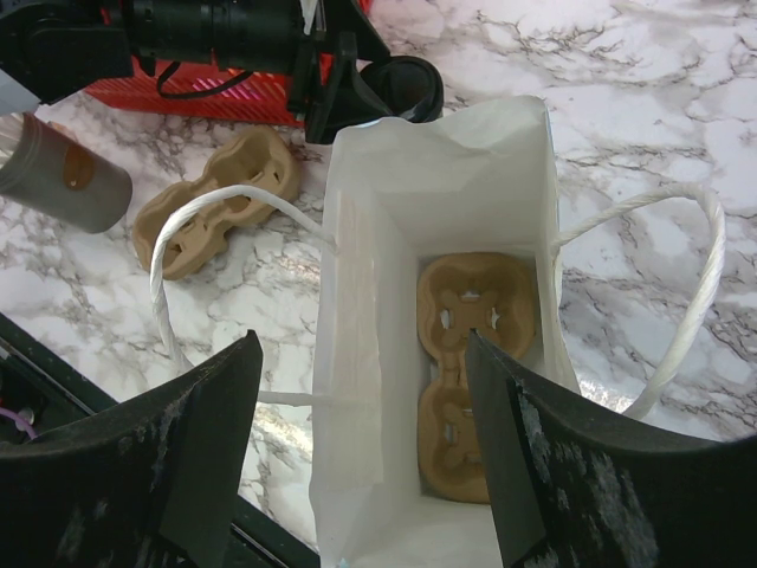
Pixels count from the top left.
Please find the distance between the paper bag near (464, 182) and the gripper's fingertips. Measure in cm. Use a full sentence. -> Distance from the claw tips to the paper bag near (464, 182) is estimated at 16.7 cm.
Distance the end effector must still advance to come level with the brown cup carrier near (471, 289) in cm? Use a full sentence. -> Along where the gripper points, the separation between its tips and the brown cup carrier near (471, 289) is 21.4 cm.
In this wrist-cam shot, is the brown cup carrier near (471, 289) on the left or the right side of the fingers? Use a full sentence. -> With respect to the fingers, the brown cup carrier near (471, 289) is located on the right.
